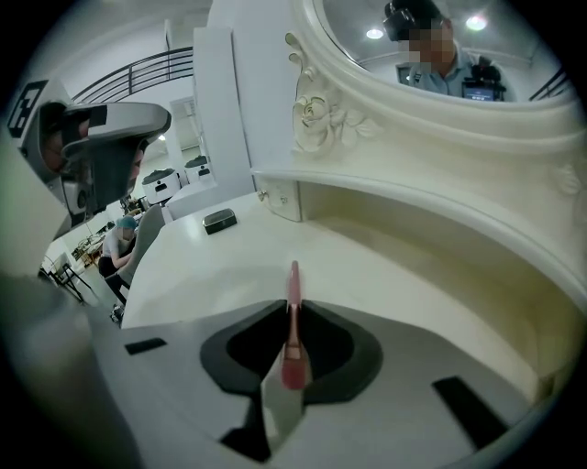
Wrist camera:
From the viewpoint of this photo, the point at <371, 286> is 12 cm away.
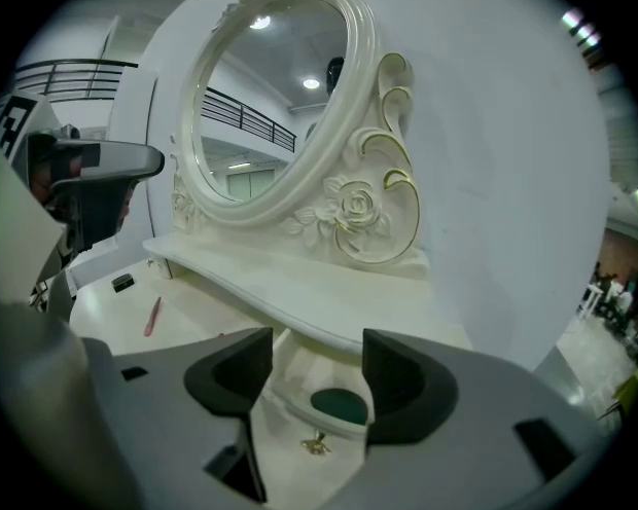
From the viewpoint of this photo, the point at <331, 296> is 18 cm away.
